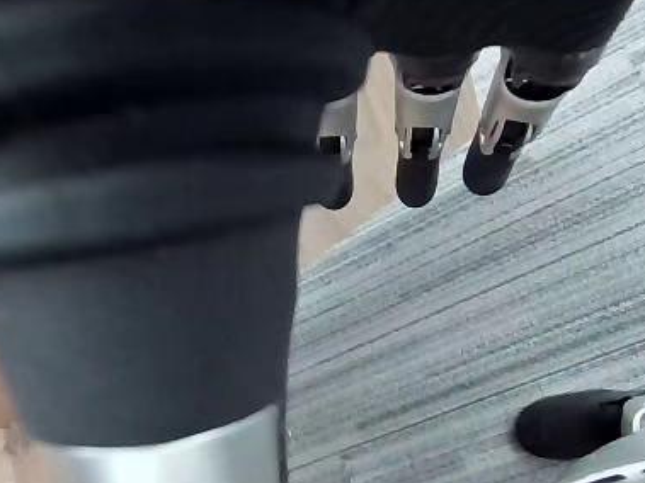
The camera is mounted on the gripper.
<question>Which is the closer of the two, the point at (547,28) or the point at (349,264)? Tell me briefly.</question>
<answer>The point at (547,28), by the look of it.</answer>
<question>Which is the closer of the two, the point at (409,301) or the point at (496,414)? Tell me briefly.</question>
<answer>The point at (496,414), by the look of it.</answer>
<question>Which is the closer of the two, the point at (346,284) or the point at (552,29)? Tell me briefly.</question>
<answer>The point at (552,29), by the look of it.</answer>
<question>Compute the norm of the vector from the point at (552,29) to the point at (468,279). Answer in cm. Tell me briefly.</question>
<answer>They're about 56.9 cm apart.</answer>
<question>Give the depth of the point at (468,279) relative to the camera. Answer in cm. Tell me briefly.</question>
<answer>63.2 cm.</answer>
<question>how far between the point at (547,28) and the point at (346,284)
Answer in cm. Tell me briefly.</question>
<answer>Somewhere around 61.8 cm.</answer>
